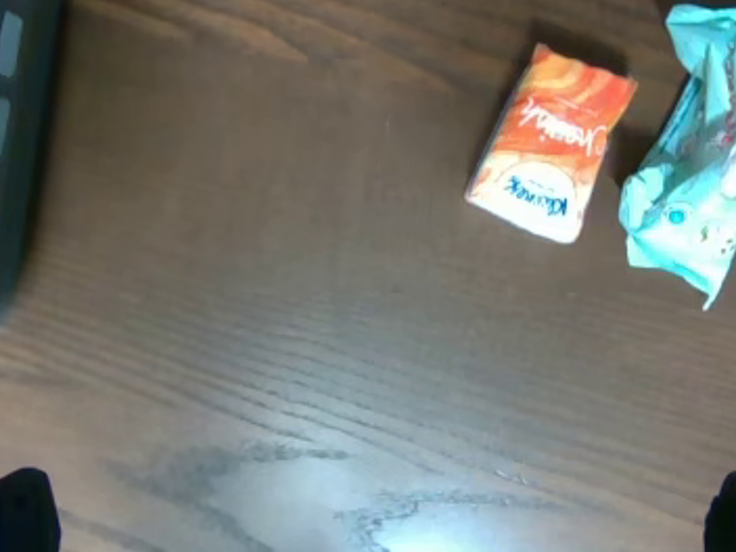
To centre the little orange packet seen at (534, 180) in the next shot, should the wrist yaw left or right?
Right.
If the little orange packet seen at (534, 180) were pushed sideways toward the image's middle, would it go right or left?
Left.
